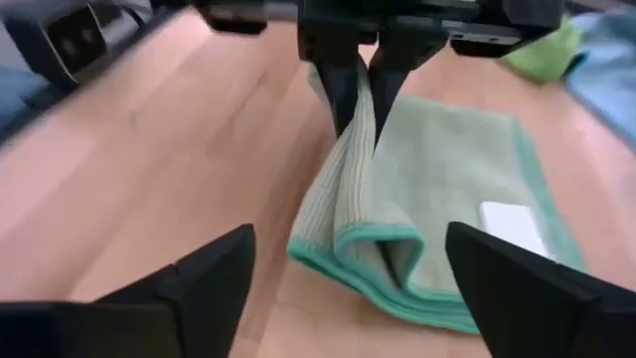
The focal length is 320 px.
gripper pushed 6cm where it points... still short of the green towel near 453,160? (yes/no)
yes

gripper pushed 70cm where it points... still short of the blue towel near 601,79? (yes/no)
no

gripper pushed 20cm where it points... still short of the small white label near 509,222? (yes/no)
no

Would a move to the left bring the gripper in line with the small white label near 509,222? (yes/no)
no

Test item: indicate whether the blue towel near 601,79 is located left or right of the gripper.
I'd say right.

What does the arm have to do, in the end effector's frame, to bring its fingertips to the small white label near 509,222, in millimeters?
The gripper should go 118mm right, 48mm down and 98mm forward.

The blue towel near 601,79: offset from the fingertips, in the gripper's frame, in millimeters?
The hand-frame displacement from the fingertips to the blue towel near 601,79 is 317mm right, 35mm up and 294mm forward.

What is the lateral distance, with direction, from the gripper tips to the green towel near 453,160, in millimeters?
Just about 89mm right.

